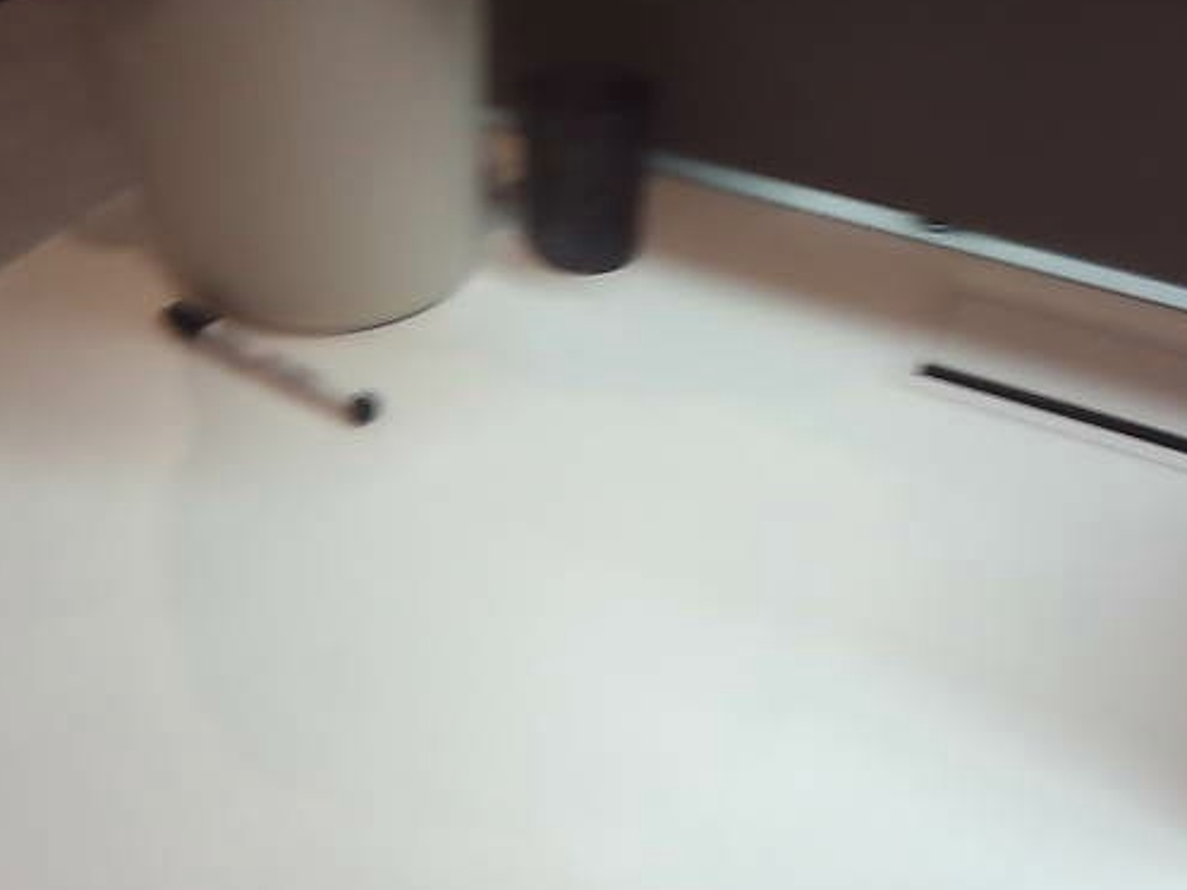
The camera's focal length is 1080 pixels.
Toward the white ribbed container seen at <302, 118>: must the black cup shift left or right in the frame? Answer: left
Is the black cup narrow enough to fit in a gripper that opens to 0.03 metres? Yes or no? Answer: no
